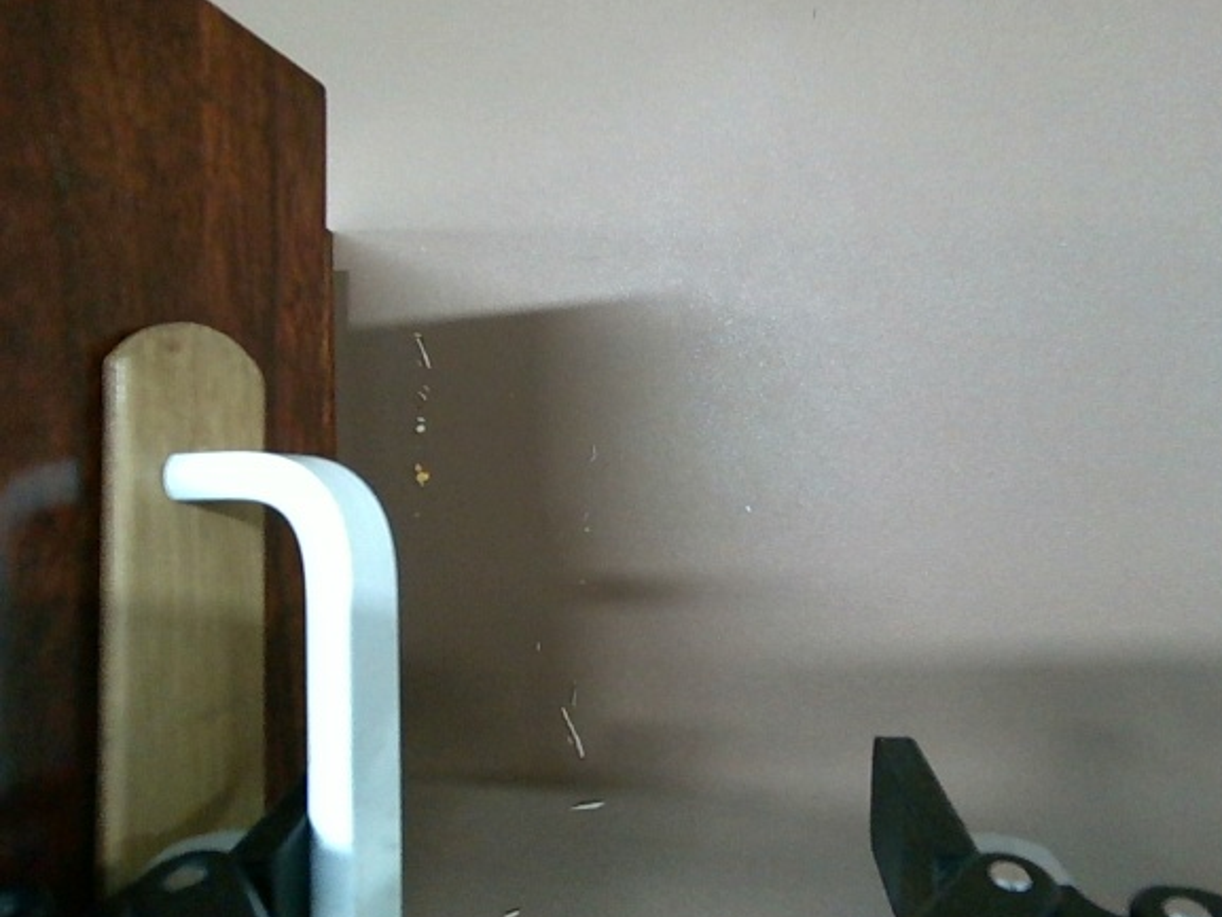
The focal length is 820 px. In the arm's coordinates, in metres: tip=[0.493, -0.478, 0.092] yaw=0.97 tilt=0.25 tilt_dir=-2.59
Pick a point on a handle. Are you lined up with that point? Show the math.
Handle: pixel (335, 515)
Spot straight below the gripper: (729, 639)
Offset right in the picture ≈ -0.027 m
Offset up in the picture ≈ 0.052 m
Picture right, in the arm's axes = (cos(yaw), sin(yaw)) = (cos(0.97), sin(0.97)) = (0.565, 0.825)
Picture up, in the arm's axes = (-sin(yaw), cos(yaw)) = (-0.825, 0.565)
Move = offset right × picture right + offset up × picture up = -0.027 × (0.565, 0.825) + 0.052 × (-0.825, 0.565) = (-0.058, 0.007) m
Target = tip + move = (0.493, -0.478) + (-0.058, 0.007) = (0.435, -0.471) m
Length of the move = √((-0.058)² + 0.007²) = 0.058 m
Lined up (within 0.02 m)? 0.058 ≥ 0.02, so no
